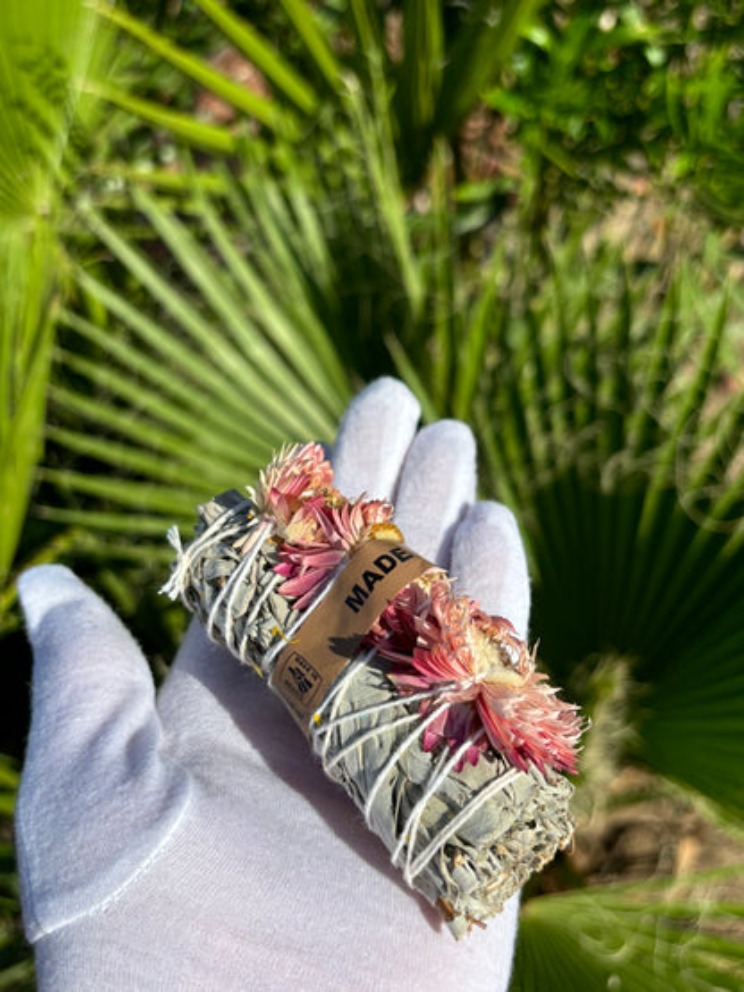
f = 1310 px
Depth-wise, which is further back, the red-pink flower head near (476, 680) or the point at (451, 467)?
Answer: point at (451, 467)
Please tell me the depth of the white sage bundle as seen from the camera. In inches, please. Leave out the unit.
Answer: 10.3
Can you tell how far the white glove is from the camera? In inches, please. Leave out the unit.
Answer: 11.4
